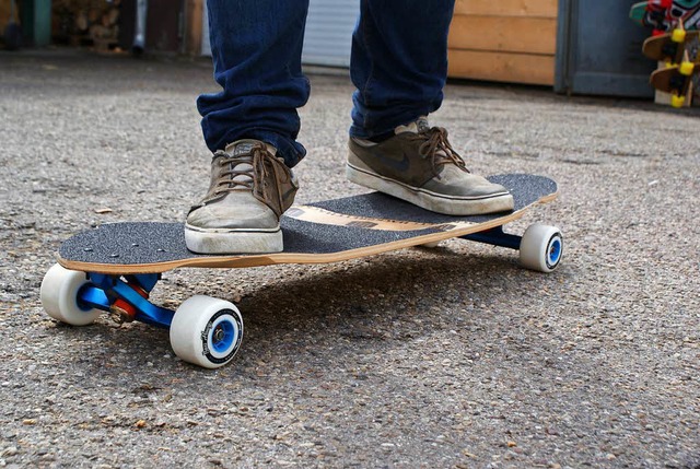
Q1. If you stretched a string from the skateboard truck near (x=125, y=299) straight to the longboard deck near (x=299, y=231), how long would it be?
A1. 0.36 m

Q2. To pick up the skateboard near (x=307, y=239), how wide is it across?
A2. 0.20 m

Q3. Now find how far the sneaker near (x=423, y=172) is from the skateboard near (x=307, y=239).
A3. 0.33 m

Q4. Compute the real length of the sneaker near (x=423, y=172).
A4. 0.29 m

